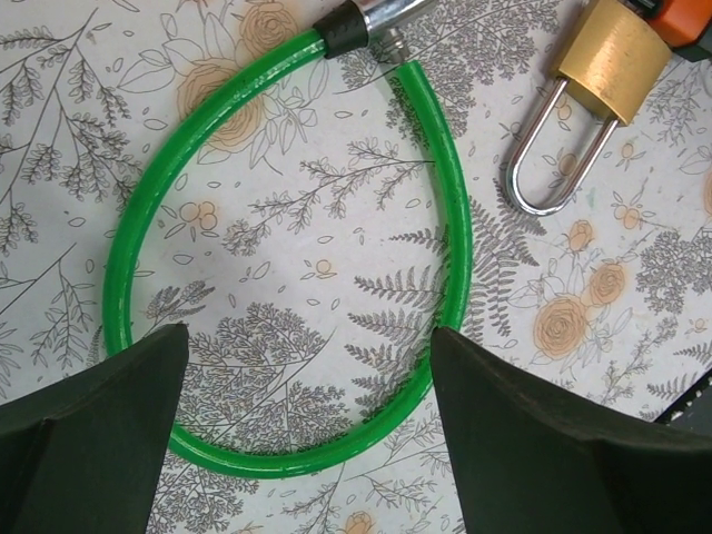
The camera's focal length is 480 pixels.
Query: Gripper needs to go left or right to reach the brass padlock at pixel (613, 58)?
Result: Right.
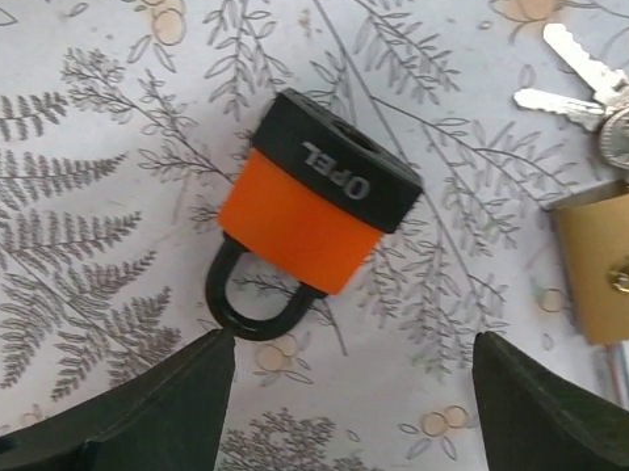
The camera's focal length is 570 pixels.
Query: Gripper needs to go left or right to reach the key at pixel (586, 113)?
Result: Right.
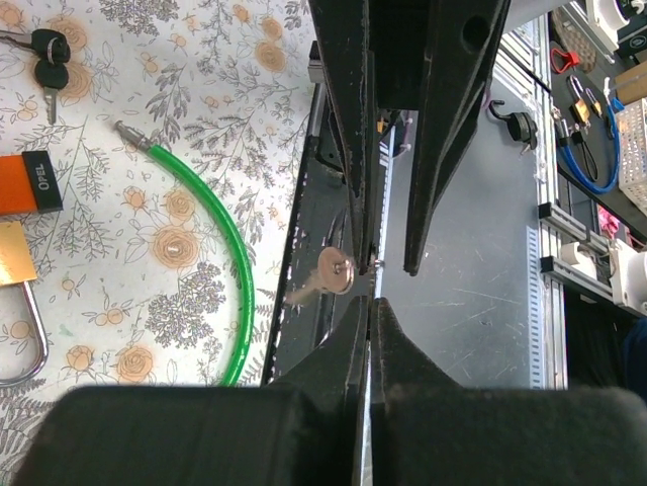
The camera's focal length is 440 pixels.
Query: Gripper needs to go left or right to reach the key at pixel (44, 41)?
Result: Left.
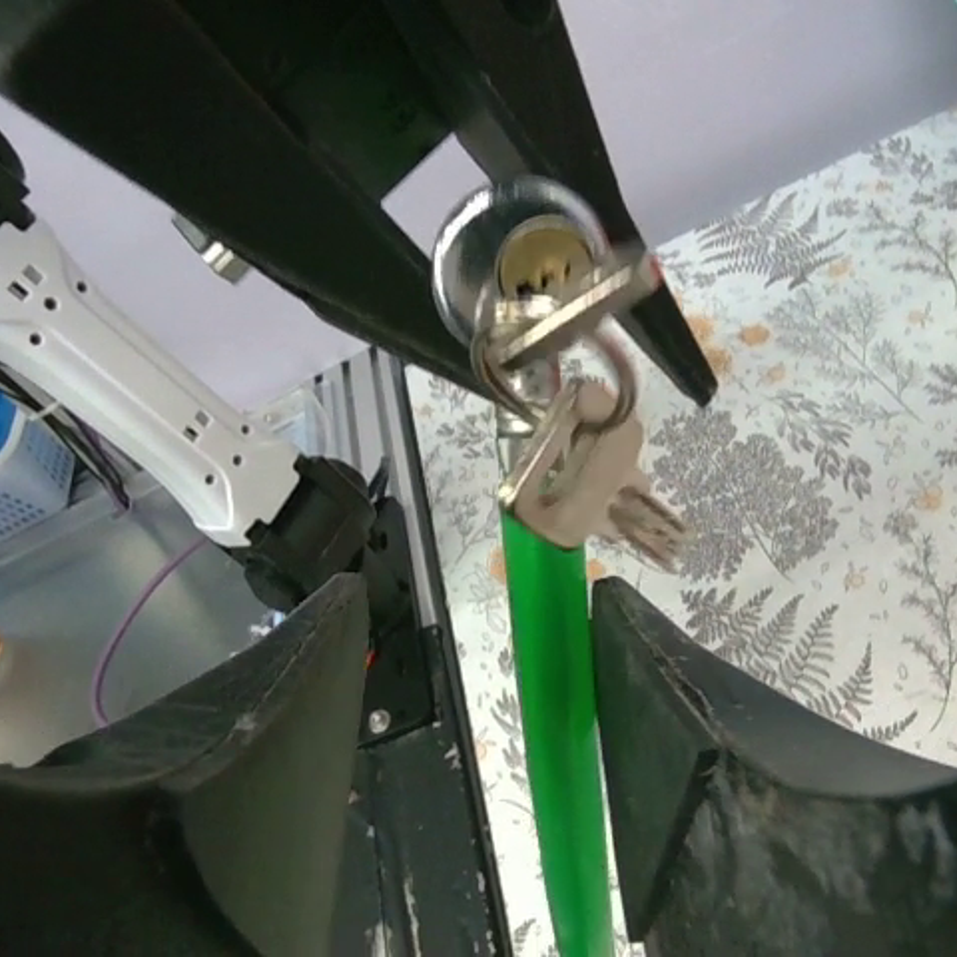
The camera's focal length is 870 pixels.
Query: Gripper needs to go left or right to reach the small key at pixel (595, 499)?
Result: Right.
